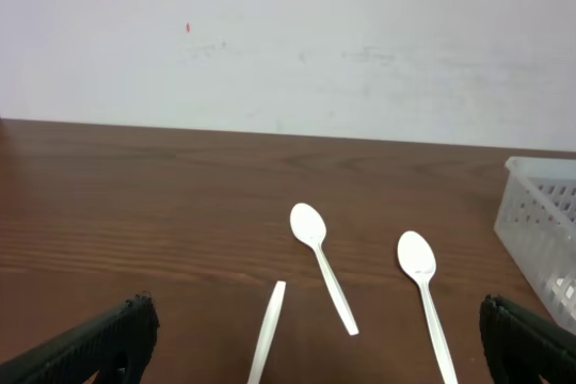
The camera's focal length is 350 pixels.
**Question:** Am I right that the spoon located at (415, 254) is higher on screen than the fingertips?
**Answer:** Yes.

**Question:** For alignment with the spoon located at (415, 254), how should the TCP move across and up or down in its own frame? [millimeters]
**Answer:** 103 mm to the right, then 141 mm down.

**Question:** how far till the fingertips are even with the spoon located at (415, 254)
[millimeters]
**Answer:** 221 mm.

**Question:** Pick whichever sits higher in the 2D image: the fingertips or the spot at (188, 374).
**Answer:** The fingertips.

